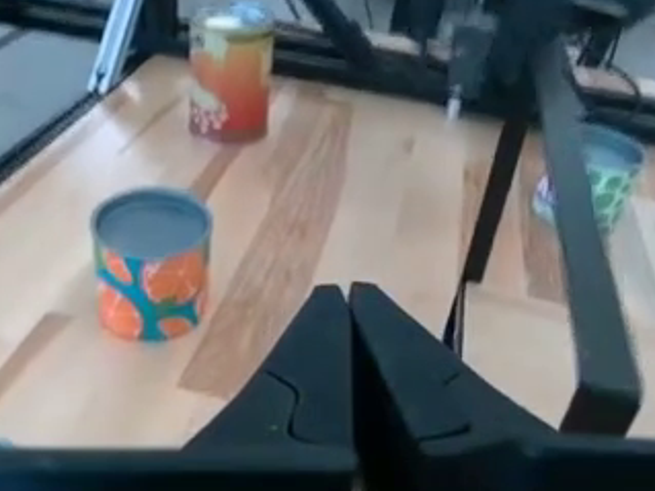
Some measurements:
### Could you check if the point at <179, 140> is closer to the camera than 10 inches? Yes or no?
no

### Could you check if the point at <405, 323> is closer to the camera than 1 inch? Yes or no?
no

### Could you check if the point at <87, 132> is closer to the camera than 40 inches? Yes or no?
yes

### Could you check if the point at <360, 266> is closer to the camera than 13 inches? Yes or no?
no

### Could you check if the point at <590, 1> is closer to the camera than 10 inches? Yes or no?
no

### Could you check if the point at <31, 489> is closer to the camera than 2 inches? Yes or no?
yes

